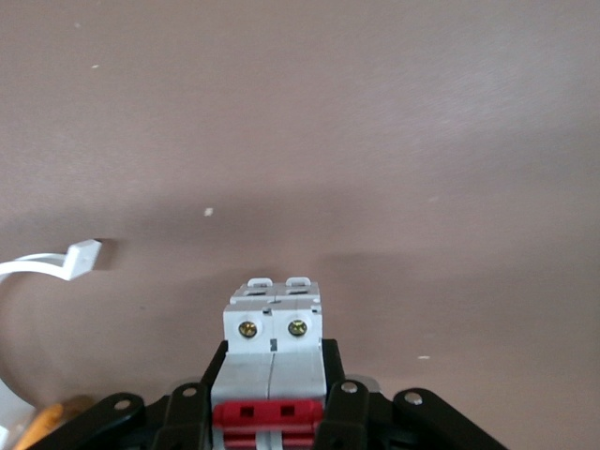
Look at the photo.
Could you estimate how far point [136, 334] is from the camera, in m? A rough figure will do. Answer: That's 0.23 m.
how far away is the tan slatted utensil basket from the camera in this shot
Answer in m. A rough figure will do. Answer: I can't tell, because I don't see any tan slatted utensil basket.
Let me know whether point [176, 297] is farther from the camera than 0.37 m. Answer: nope
